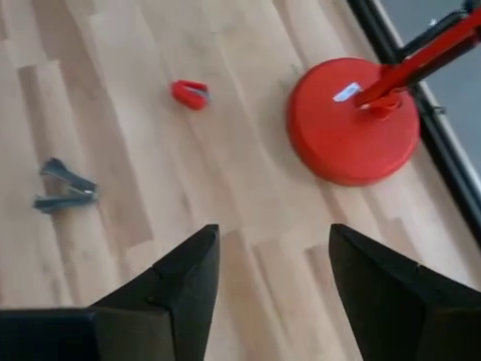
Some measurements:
To be in line with the dark staple remover near [80, 189], the fingertips should slide 174 millimeters left.
The dark staple remover near [80, 189] lies ahead of the gripper tips, along the gripper axis, by 194 millimeters.
